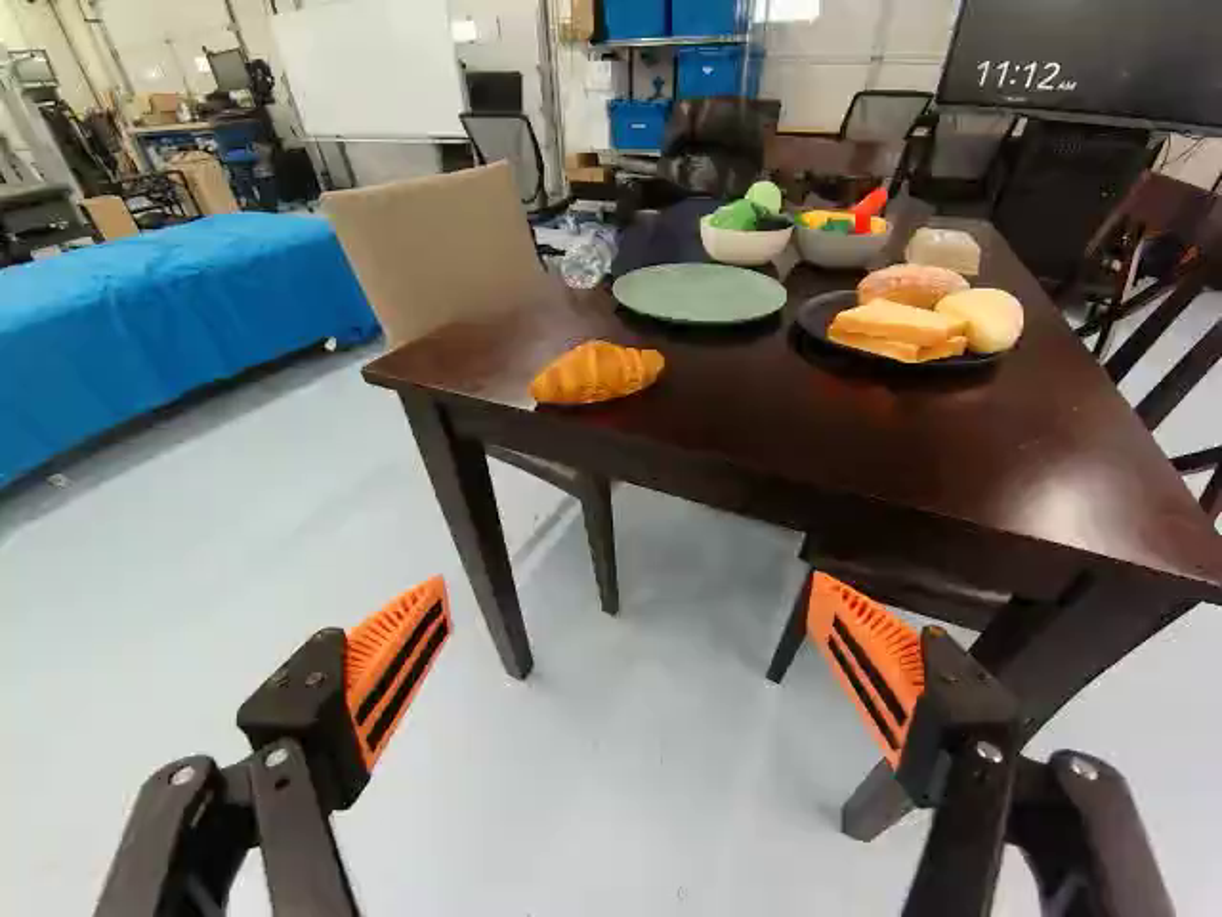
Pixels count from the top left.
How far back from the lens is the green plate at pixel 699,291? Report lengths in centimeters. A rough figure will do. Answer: 71cm
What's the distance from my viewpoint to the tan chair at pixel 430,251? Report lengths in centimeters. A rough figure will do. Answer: 94cm
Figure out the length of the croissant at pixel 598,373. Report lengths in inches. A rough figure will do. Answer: 5in
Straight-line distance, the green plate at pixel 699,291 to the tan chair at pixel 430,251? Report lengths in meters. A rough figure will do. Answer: 0.60m
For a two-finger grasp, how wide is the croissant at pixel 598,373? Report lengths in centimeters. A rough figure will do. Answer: 6cm
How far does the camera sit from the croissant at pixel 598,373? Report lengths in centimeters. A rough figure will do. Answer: 44cm
